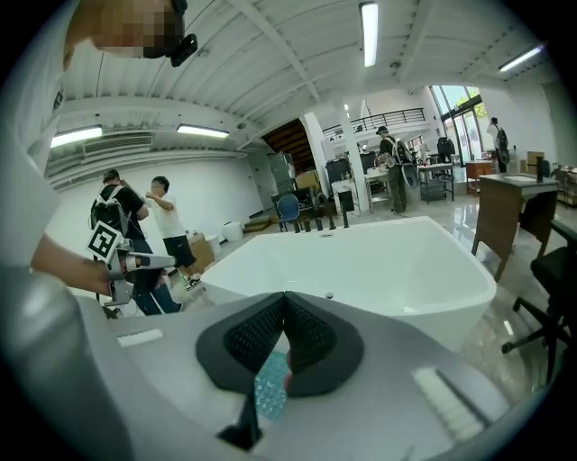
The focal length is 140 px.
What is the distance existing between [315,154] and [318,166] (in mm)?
383

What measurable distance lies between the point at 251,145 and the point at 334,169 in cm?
351.3

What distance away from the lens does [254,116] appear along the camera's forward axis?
346.4 centimetres

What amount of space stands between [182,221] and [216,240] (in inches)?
48.84

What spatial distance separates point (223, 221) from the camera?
4.827 m

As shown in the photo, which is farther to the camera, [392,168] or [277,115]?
[277,115]

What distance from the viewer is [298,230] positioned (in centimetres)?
146.8

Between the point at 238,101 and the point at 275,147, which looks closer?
the point at 238,101

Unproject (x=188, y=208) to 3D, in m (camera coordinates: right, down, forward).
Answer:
(-3.036, -0.479, 3.767)

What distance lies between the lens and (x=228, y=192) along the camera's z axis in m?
5.150

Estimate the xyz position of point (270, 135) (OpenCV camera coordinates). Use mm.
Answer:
(-585, -3367, 4664)

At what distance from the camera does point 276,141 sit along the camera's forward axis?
496.6cm

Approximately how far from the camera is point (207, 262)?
3.196 metres

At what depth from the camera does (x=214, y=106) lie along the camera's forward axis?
7.843 ft

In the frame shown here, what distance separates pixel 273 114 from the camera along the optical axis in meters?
3.651

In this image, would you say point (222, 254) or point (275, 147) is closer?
point (222, 254)

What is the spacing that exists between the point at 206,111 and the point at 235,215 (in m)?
3.772
